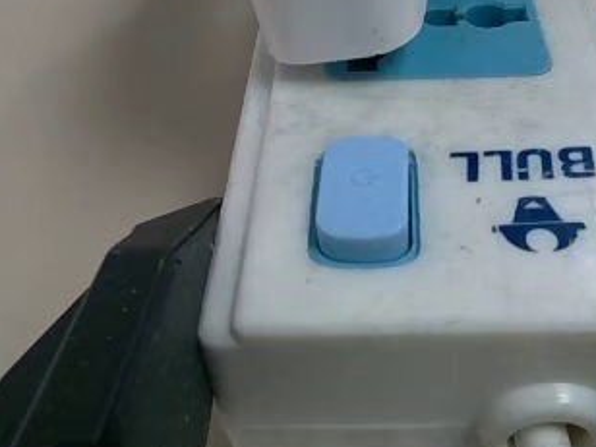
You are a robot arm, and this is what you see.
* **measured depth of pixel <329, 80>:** 10.7 centimetres
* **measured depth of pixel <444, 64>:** 10.6 centimetres
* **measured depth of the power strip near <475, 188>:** 9.0 centimetres
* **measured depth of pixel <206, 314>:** 8.9 centimetres
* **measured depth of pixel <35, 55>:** 17.1 centimetres
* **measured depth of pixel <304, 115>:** 10.5 centimetres
